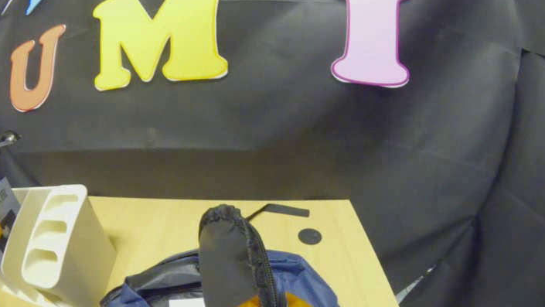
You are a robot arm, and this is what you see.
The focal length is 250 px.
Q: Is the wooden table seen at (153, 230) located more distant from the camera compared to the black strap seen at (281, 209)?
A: no
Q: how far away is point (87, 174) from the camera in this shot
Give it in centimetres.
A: 64.0
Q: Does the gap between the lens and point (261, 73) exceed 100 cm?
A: no
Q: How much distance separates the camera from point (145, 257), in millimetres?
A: 468
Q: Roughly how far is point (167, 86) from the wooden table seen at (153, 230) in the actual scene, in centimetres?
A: 39.7
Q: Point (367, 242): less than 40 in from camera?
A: yes
